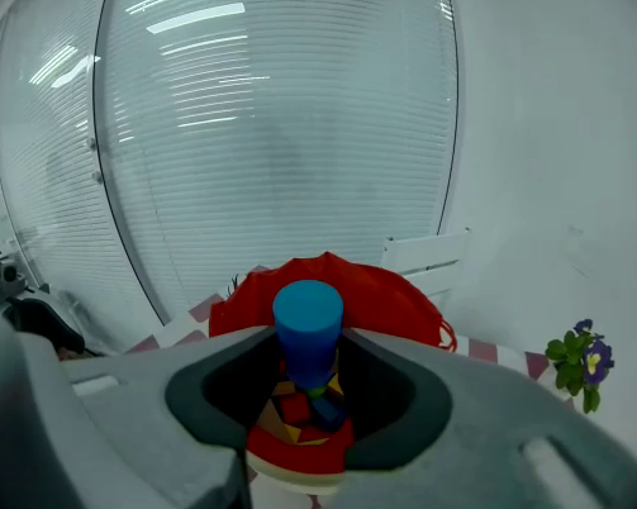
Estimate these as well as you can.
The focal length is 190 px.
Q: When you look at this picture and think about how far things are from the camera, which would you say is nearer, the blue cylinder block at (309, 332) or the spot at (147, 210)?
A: The blue cylinder block at (309, 332) is closest.
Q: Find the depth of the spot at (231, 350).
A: Estimated at 6.7 cm.
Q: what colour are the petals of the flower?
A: purple and yellow
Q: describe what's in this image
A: A gripper holds a blue cylinder above a container of colourful blocks, with red fabric, a checked tablecloth, a white chair, a potted-style flower and blind-covered glass panels behind.
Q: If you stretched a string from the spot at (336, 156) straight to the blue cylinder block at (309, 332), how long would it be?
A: Somewhere around 48.7 cm.
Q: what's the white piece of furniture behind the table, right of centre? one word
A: chair
